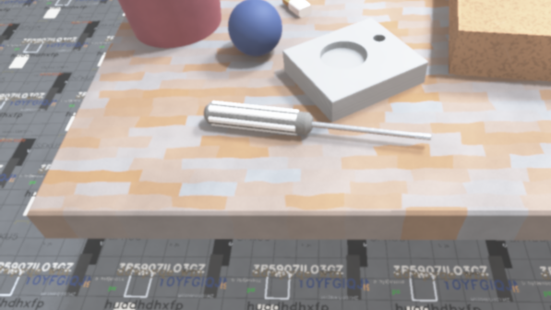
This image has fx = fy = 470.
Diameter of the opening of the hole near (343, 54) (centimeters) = 3.5
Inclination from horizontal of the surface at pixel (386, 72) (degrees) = 1
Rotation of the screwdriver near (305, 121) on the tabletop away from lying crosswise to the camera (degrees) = 14
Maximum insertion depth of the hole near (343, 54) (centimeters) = 0.6
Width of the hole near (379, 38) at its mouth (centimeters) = 1.0
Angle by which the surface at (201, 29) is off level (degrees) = 84
